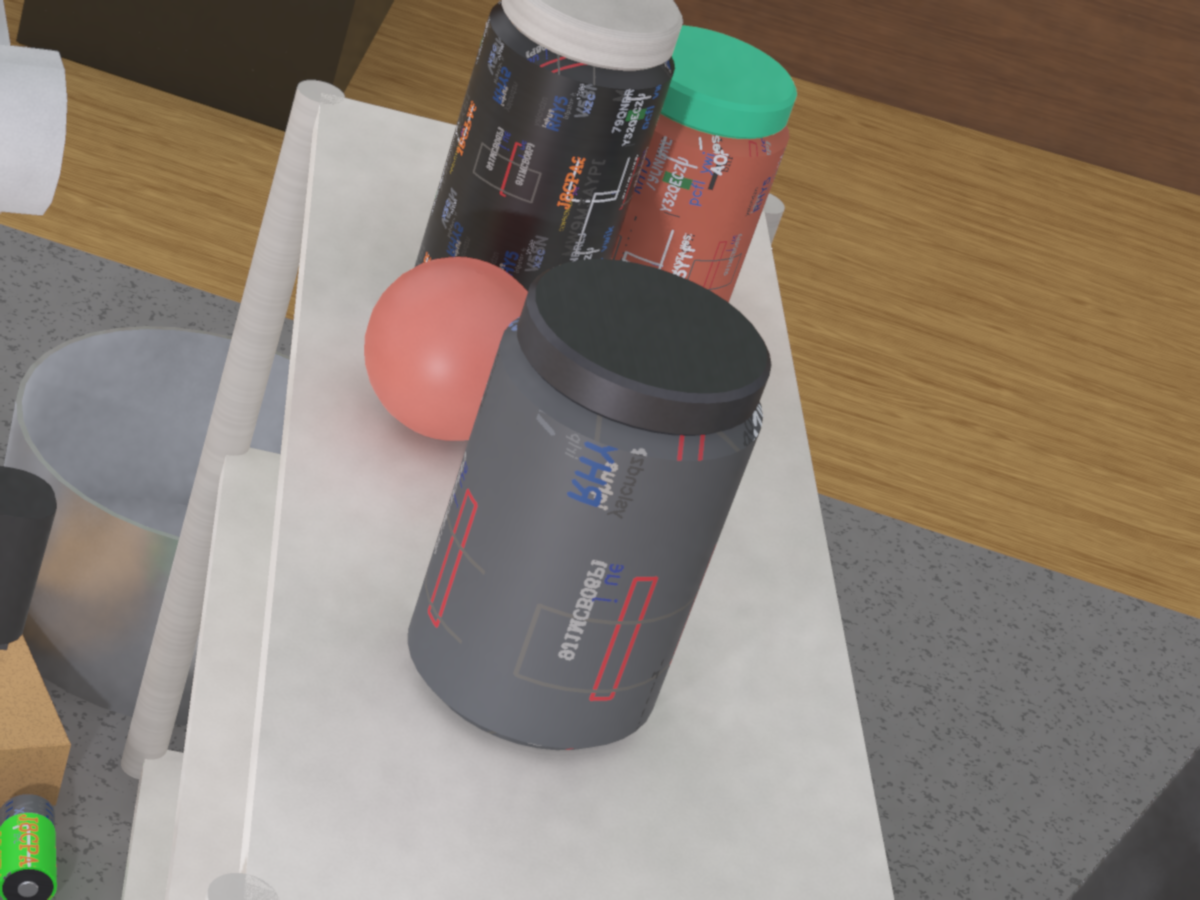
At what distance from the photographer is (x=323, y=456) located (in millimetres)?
978

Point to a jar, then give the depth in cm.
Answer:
(588, 503), 82.2 cm

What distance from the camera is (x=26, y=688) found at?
136.7cm

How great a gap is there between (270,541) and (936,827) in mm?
480

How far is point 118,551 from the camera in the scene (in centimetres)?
138.5

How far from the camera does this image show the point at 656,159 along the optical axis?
108.7 centimetres

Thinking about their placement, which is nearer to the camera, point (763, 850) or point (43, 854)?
point (763, 850)

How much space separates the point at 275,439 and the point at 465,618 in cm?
72.3

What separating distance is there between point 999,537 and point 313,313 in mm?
2122

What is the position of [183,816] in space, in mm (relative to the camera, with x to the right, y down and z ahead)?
(-160, 140, 1085)

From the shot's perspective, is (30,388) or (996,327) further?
(996,327)

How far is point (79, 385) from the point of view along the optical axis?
151.7cm

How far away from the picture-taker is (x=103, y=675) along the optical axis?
142.5 cm

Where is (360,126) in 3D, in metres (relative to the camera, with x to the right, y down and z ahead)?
(-0.101, -0.137, 1.195)

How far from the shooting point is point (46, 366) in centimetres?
147.8

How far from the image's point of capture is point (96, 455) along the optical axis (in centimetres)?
155.7

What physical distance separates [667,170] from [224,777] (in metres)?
0.294

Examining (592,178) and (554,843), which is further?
(592,178)
